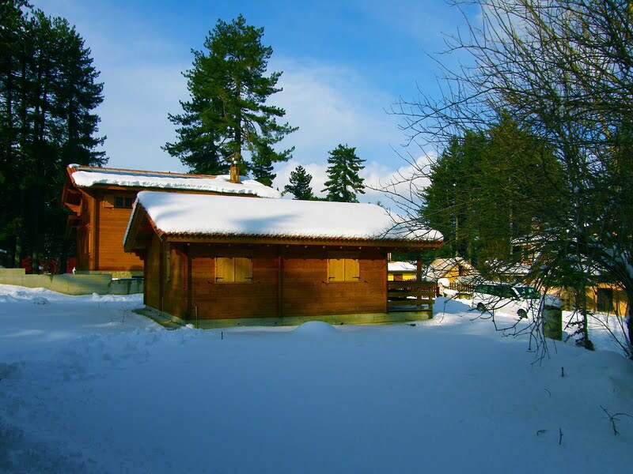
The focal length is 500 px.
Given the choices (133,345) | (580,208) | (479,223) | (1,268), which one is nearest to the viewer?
(580,208)

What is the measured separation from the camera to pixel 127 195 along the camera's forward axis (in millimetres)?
26312

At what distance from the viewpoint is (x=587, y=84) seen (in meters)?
5.29

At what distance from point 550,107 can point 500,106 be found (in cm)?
61

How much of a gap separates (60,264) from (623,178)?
47.8m

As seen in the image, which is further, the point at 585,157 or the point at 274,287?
the point at 274,287

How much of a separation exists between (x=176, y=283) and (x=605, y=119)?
12.1 m

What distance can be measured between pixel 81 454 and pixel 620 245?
18.5 feet

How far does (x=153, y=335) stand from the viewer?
10977 millimetres

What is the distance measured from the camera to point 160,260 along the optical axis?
16.8 m

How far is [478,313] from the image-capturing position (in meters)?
19.4

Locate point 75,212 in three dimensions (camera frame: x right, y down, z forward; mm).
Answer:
(-16196, -1622, 33531)

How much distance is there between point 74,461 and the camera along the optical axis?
434cm

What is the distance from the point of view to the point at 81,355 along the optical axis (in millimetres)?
8508

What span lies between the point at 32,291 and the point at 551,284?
2139 cm

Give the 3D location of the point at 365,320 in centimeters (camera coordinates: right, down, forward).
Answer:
(156, 267, 1595)

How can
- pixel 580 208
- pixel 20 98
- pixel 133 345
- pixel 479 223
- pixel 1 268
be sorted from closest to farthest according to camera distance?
pixel 580 208 → pixel 479 223 → pixel 133 345 → pixel 1 268 → pixel 20 98

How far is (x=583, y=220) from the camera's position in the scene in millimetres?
5312

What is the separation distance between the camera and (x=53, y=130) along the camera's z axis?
34.4 metres

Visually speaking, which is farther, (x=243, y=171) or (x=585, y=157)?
(x=243, y=171)

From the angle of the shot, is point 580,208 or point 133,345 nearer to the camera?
point 580,208

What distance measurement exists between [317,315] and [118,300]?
34.1 ft

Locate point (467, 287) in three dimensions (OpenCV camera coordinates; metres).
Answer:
(2.16, 0.73, 7.16)
